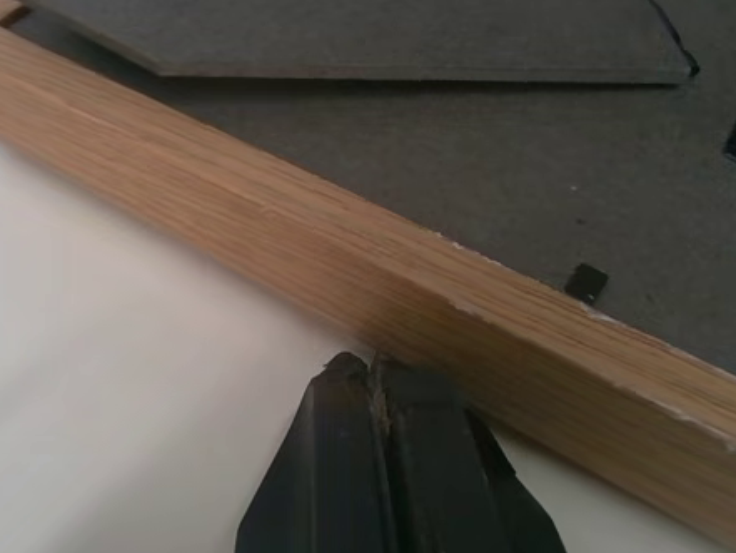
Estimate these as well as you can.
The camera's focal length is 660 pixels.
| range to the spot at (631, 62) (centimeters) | 12.2 |
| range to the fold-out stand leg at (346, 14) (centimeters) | 11.6 |
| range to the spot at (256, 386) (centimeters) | 10.3 |
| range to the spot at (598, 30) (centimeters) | 12.7 |
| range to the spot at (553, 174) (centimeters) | 10.5 |
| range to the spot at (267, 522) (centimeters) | 6.3 |
